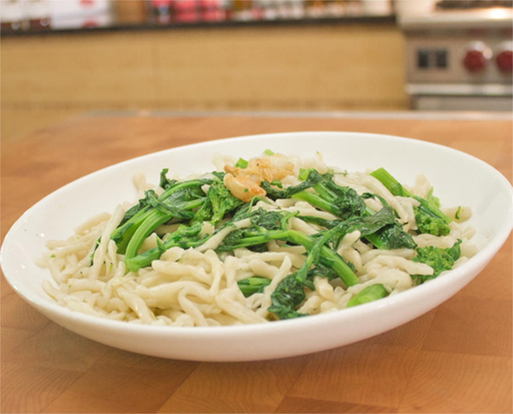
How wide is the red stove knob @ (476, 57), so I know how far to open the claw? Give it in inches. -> 2.5 in
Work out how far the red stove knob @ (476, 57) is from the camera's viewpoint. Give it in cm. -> Its depth is about 181.7 cm.
